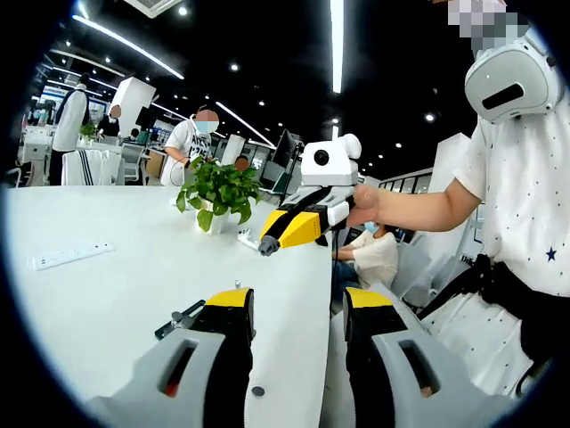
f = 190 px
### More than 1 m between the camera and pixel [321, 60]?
Yes.

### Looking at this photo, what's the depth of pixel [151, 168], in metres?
Close to 3.667 m.

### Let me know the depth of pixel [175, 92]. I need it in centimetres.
399.0 cm from the camera.

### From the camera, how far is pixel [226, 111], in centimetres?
Somewhere near 470.0 cm.

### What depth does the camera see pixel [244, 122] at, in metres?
5.179 m.

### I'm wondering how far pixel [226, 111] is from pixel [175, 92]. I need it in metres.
That's roughly 1.887 m.

